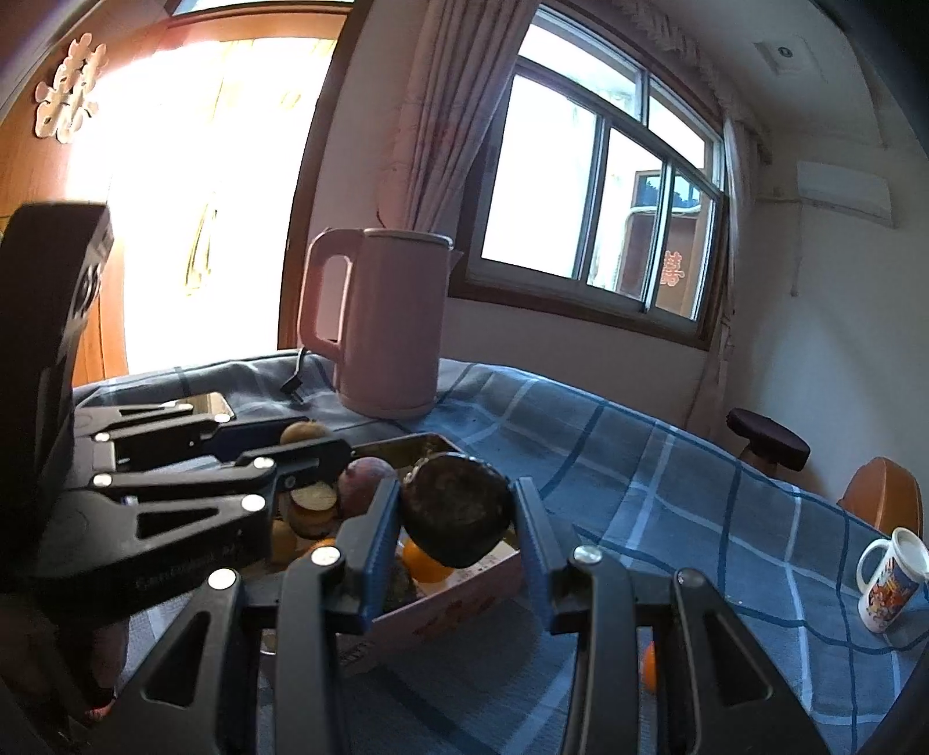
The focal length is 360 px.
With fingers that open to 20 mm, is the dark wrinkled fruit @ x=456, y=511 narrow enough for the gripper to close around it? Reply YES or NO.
NO
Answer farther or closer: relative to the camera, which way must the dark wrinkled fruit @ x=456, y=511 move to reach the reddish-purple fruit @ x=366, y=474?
farther
